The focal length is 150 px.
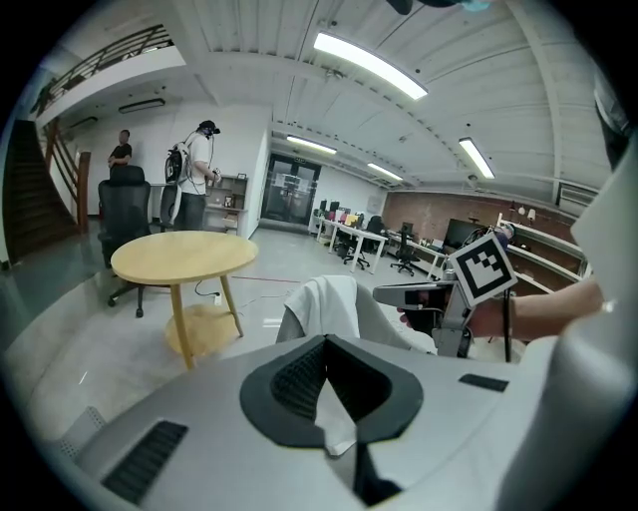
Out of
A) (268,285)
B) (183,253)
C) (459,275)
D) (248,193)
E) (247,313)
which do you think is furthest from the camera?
(248,193)

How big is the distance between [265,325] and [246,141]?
10.131ft

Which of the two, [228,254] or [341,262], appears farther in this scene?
[341,262]

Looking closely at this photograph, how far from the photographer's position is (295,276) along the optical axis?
205.9cm

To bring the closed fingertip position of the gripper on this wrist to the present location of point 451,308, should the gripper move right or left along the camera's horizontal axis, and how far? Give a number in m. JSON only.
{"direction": "right", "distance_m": 0.139}

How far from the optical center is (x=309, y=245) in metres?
4.024

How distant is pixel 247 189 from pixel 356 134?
8.570 ft

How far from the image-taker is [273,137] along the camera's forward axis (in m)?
3.309

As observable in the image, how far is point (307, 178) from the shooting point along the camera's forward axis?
4.789 meters

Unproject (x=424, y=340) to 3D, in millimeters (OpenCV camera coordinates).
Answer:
(1053, 823, 1272)

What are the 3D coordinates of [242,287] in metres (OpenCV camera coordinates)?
(-0.855, 0.291, 1.506)

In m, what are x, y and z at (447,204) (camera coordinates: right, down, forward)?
(3.499, -1.596, 3.356)

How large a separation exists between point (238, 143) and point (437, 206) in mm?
5147

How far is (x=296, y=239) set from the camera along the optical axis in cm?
433.7

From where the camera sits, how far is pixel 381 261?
4004mm

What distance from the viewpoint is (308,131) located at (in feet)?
9.716

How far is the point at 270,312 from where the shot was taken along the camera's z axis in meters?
1.271

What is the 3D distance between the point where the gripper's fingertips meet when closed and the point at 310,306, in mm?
198

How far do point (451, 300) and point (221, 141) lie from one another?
139.06 inches

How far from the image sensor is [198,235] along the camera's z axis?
0.659 meters

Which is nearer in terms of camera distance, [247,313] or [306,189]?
[247,313]

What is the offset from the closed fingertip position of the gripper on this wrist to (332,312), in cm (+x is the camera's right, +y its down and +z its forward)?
(1.5, 6.0, 20.7)

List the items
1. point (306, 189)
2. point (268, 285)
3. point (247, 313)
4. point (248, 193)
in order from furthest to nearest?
point (306, 189) → point (248, 193) → point (268, 285) → point (247, 313)

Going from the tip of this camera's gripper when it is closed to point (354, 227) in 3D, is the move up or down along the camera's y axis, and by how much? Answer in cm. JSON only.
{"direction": "up", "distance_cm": 71.1}

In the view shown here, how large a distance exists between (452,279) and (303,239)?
449.4 cm

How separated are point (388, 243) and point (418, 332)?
4.245m

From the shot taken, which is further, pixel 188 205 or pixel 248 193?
pixel 248 193
